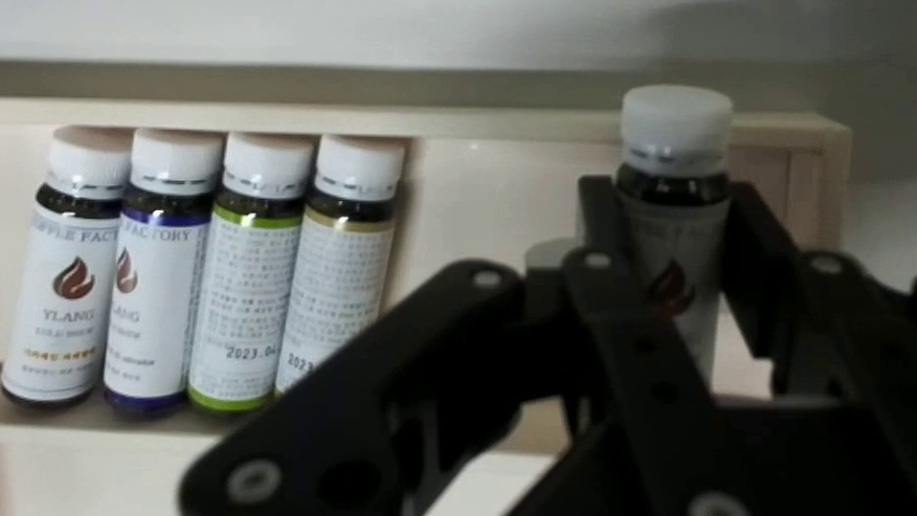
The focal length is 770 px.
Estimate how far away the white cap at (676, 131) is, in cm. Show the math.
Real size ≈ 2.2 cm
Edges: (619, 126), (729, 136)
Size in pixels = sqrt((729 - 619)^2 + (136 - 126)^2) = 110 px
Depth = focal length * real size / size in pixels = 770 * 2.2 / 110 = 15.4 cm
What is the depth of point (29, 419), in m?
0.214
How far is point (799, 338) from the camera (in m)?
0.120
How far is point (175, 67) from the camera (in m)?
0.217
